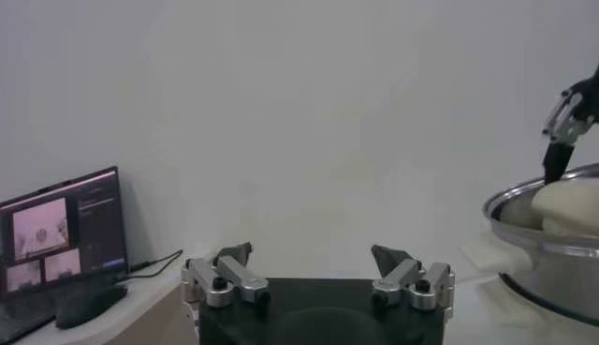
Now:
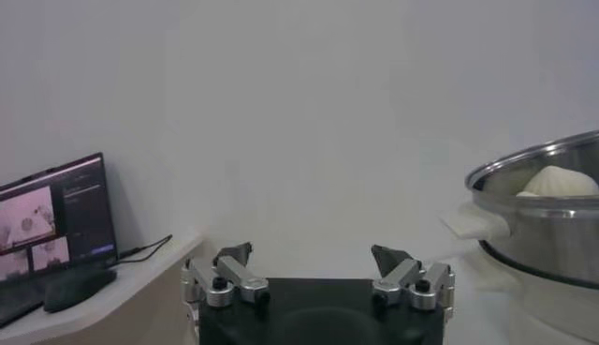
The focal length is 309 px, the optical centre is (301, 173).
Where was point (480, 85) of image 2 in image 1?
[496, 108]
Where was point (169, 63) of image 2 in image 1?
[186, 80]
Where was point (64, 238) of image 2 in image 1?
[76, 250]
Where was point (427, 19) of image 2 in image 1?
[442, 42]
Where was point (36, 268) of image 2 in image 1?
[48, 279]
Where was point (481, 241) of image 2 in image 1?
[502, 274]
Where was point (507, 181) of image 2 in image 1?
[527, 210]
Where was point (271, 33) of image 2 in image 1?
[287, 53]
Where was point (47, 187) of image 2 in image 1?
[62, 199]
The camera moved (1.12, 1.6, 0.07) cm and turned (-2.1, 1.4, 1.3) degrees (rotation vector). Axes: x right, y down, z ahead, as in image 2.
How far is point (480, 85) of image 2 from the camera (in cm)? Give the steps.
In image 1: (496, 108)
Lens distortion: small
Without the rotation = (496, 108) rotated by (2.1, -1.4, -1.3) degrees = (486, 93)
Disparity in y = 93 - 85 = 8 px, too small to triangulate
Depth ≈ 61.7 cm
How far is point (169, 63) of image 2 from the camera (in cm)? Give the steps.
In image 1: (186, 80)
Lens distortion: small
Without the rotation = (186, 80) rotated by (2.1, -1.4, -1.3) degrees = (174, 69)
Disparity in y = 69 - 63 = 6 px, too small to triangulate
Depth ≈ 70.8 cm
